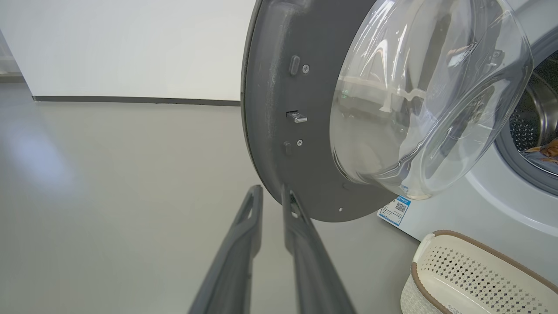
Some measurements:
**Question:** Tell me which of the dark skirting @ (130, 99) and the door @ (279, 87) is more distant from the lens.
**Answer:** dark skirting

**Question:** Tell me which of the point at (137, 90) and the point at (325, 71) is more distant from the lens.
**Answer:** point at (137, 90)

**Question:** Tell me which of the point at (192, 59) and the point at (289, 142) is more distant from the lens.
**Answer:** point at (192, 59)

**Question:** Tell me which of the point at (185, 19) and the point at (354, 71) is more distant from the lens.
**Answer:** point at (185, 19)

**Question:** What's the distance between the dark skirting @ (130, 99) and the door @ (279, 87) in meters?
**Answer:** 1.77

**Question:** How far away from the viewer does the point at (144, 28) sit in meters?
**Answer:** 1.31

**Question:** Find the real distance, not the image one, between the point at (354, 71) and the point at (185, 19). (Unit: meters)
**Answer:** 1.46

